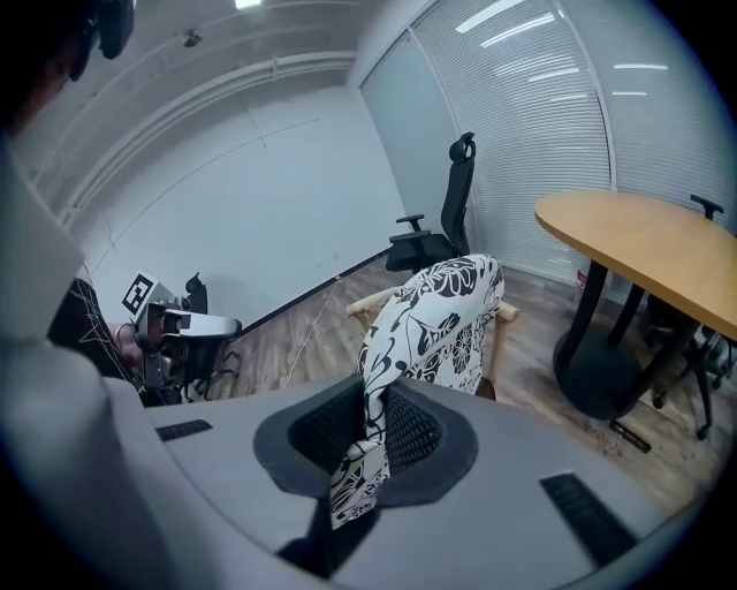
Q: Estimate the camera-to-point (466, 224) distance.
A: 5.1 feet.
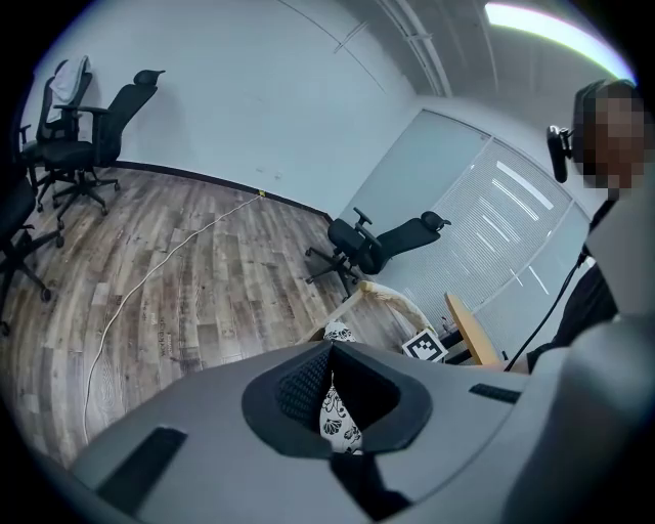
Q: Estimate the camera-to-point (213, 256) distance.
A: 3.0 feet.
